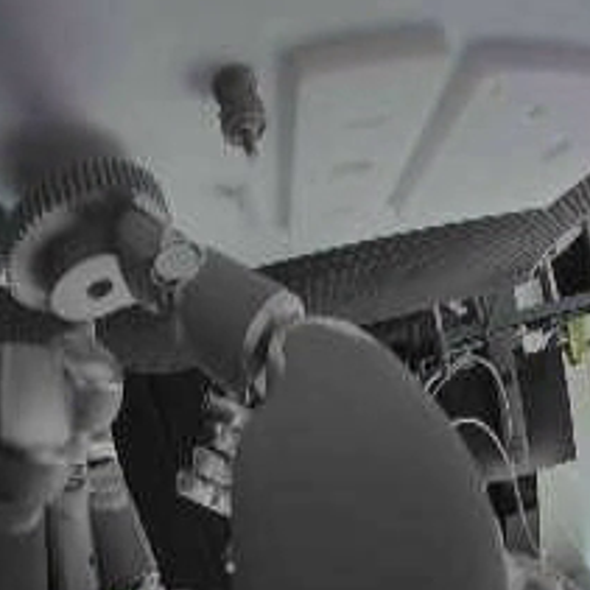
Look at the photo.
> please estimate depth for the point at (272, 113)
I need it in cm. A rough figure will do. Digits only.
13
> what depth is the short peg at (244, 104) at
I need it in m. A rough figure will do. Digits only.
0.11
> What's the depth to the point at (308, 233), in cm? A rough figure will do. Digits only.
23
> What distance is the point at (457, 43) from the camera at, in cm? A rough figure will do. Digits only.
12
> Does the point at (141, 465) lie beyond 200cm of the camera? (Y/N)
N
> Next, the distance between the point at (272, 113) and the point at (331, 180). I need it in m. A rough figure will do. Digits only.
0.05
